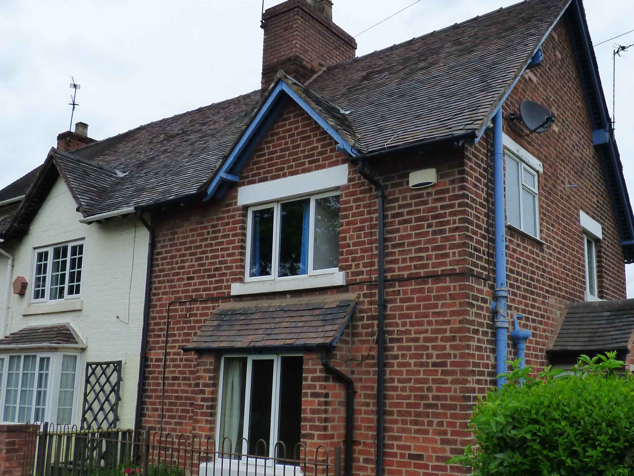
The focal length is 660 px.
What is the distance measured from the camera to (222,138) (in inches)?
592

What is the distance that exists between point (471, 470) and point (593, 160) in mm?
8917

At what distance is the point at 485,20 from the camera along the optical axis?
512 inches

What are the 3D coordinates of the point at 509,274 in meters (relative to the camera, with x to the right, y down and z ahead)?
(2.80, 0.53, 9.42)

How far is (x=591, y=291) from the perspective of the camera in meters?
13.0

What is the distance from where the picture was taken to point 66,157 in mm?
15469

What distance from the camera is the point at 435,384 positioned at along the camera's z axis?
8.42m

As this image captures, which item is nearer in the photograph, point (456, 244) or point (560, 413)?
point (560, 413)

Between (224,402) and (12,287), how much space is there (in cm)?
804

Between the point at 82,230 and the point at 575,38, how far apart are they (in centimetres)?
1084

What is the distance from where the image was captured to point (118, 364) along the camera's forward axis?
12.9m

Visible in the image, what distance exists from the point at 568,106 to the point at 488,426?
1001 centimetres

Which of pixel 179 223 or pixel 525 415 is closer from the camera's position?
pixel 525 415

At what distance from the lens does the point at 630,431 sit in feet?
11.5

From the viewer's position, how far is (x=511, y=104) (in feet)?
34.0

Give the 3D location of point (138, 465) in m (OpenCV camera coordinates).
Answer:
(-2.73, 3.50, 10.33)

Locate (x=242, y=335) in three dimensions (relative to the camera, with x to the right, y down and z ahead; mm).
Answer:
(-1111, 1488, 10226)

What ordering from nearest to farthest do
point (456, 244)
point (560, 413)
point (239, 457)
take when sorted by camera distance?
1. point (560, 413)
2. point (239, 457)
3. point (456, 244)

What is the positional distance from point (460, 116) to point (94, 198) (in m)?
8.79

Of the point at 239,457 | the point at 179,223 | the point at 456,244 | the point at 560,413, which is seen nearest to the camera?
the point at 560,413

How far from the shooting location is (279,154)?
1115 cm

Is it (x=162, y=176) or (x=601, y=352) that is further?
(x=162, y=176)

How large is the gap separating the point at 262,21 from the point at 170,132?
4.09m
